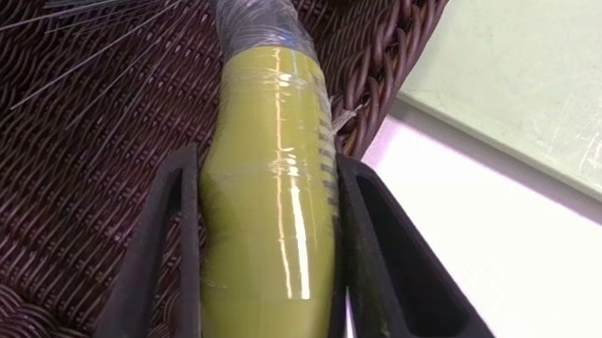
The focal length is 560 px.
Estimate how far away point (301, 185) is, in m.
0.106
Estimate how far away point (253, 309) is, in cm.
9.9
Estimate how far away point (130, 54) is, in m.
0.298
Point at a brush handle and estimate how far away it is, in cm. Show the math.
Pixel: (269, 171)
Endpoints: (208, 241), (334, 240)
Size in pixels = √((334 - 208)² + (241 - 240)²) = 126 px
True size ≈ 2.4 cm
Depth = focal length · true size / size in pixels = 560 · 2.4 / 126 = 10.7 cm
